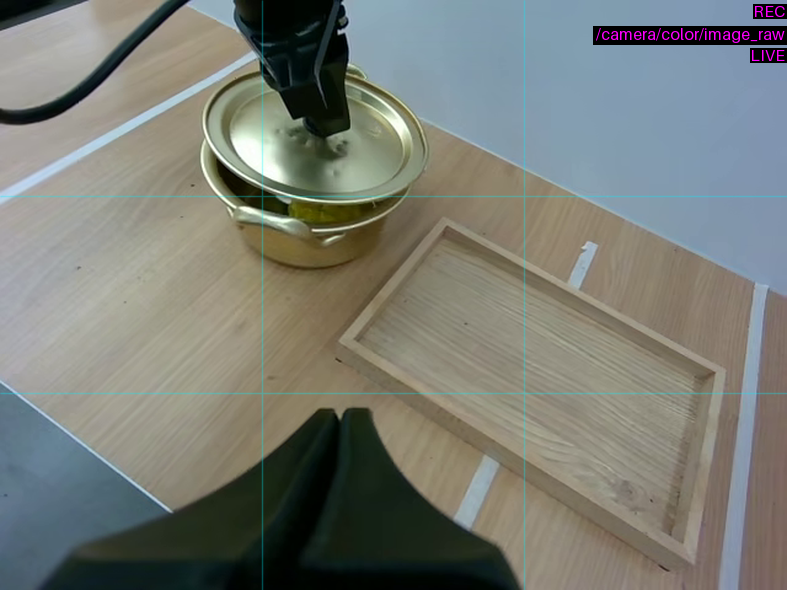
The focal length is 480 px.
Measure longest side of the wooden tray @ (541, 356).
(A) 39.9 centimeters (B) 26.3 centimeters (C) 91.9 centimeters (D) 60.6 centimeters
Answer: (B) 26.3 centimeters
